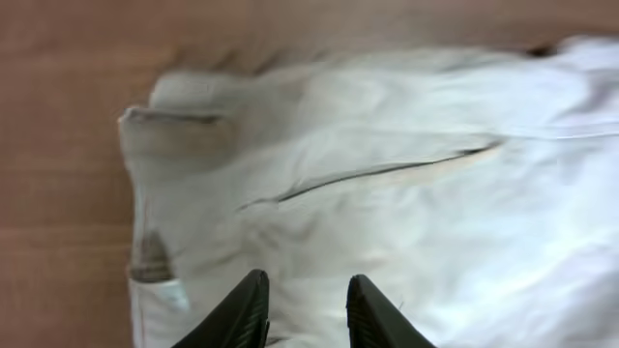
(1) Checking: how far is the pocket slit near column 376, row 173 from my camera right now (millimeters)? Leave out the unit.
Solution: 227
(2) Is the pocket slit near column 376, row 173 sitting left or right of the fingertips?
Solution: right
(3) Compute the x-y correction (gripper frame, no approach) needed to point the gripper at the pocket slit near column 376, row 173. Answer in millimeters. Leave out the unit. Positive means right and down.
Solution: [48, 27]
